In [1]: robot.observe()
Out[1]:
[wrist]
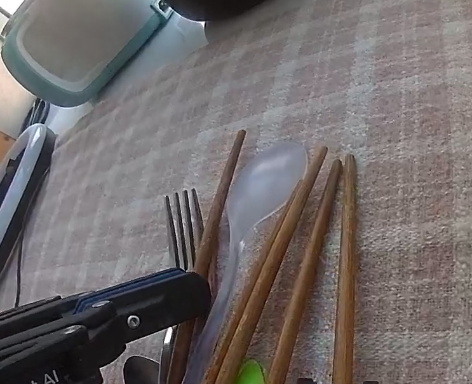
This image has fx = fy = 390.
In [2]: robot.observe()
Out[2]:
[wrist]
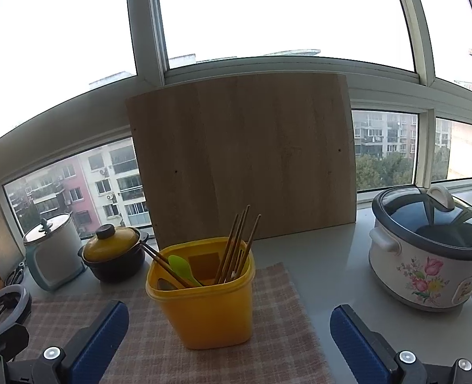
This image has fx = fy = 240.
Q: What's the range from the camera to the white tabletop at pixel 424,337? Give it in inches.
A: Relative to the camera, the white tabletop at pixel 424,337 sits at a depth of 10.0 in.
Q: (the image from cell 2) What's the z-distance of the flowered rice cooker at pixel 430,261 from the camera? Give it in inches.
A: The depth of the flowered rice cooker at pixel 430,261 is 10.5 in.
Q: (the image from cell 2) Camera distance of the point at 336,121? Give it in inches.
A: The point at 336,121 lies at roughly 22.6 in from the camera.
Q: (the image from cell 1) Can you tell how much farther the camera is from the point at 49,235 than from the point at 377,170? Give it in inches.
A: The range offset of the point at 49,235 beyond the point at 377,170 is 7.4 in.
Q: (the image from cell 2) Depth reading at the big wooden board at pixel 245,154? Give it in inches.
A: The camera is separated from the big wooden board at pixel 245,154 by 22.5 in.
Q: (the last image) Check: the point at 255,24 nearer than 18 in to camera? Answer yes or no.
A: no
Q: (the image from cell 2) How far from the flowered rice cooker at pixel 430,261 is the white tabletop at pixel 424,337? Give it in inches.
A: Taking depth into account, the white tabletop at pixel 424,337 and the flowered rice cooker at pixel 430,261 are 5.1 in apart.
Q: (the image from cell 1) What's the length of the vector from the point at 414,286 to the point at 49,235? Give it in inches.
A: The 3D distance between the point at 414,286 and the point at 49,235 comes to 12.7 in.
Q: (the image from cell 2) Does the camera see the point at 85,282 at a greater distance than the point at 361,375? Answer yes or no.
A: yes
